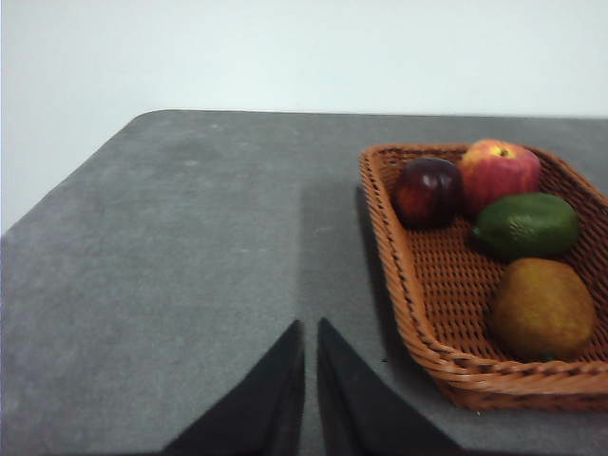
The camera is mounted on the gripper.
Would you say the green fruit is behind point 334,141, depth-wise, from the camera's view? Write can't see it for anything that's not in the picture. No.
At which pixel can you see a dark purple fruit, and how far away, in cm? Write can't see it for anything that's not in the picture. 427,191, 37.7cm
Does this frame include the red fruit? Yes.
